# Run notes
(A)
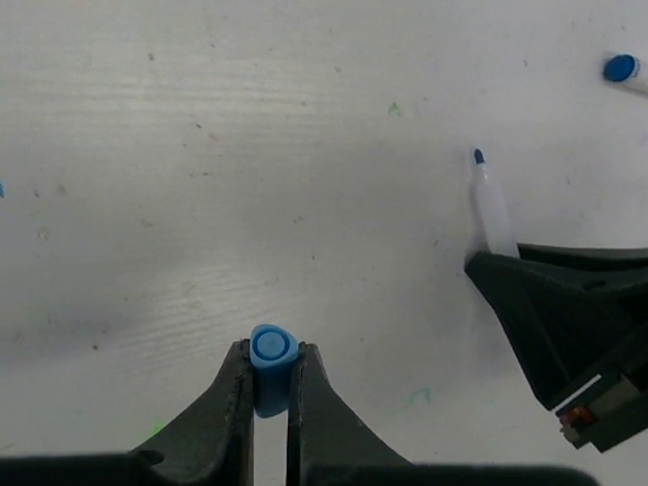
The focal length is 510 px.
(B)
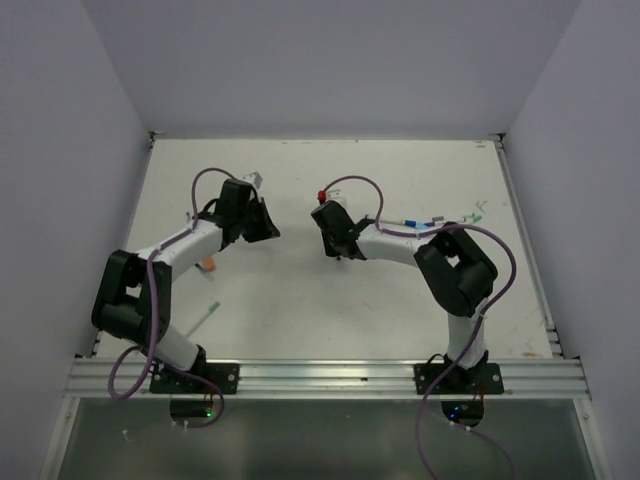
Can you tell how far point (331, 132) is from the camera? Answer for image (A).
Approximately 218 mm
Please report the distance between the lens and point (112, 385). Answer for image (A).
Approximately 189 mm
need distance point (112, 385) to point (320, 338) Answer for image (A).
Approximately 90 mm
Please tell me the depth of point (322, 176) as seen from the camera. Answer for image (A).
Approximately 219 mm
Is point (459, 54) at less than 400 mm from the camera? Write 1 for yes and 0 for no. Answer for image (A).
1
